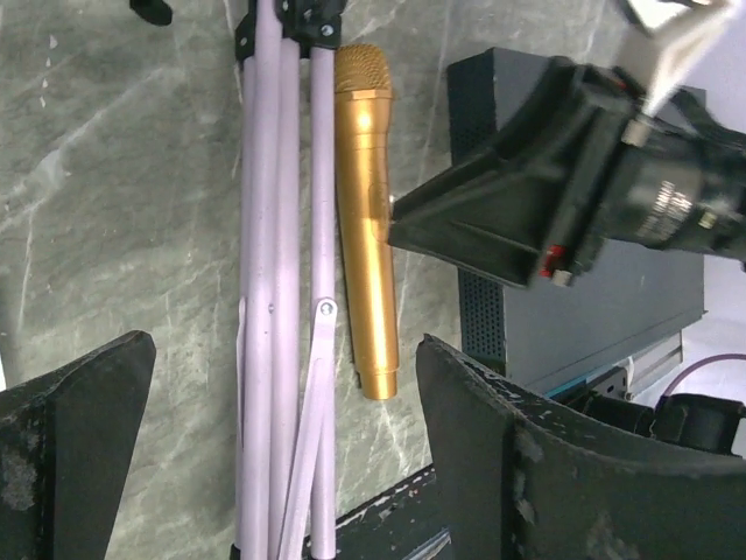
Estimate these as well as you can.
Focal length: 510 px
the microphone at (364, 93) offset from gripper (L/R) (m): right 0.041
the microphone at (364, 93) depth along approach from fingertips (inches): 7.9
